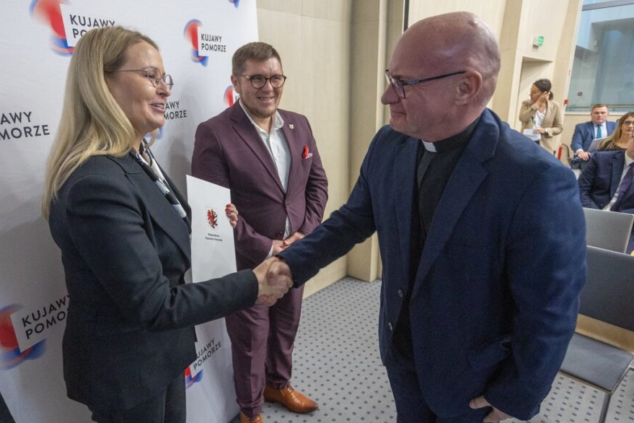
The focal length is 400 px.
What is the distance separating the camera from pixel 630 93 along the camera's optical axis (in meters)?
9.10

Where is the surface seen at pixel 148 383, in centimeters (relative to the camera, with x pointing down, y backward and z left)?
(54, -123, 53)

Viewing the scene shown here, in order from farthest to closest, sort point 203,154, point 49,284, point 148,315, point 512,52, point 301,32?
1. point 512,52
2. point 301,32
3. point 203,154
4. point 49,284
5. point 148,315

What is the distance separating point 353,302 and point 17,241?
2.80 m

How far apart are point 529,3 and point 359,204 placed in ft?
18.7

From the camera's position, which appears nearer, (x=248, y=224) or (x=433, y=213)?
(x=433, y=213)

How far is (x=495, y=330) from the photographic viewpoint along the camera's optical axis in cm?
116

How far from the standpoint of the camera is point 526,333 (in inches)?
42.0

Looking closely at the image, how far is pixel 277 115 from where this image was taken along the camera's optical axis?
2.15m

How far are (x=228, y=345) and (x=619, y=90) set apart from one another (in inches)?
427

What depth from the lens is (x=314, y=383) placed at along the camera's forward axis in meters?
2.59

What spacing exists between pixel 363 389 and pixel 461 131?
6.41 ft

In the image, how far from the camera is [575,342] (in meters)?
2.13

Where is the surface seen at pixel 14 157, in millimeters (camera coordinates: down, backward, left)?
(-168, -1224, 938)

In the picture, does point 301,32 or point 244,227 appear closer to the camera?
point 244,227

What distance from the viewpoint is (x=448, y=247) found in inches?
43.8

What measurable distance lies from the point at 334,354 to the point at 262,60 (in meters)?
2.07

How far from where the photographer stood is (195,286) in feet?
4.16

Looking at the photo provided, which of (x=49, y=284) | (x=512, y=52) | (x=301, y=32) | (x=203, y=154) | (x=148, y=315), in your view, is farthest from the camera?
(x=512, y=52)

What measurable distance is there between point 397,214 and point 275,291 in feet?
1.81

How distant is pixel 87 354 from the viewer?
3.86ft

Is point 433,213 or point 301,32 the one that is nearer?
point 433,213

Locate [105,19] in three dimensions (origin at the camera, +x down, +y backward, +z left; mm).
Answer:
(-697, -1454, 768)
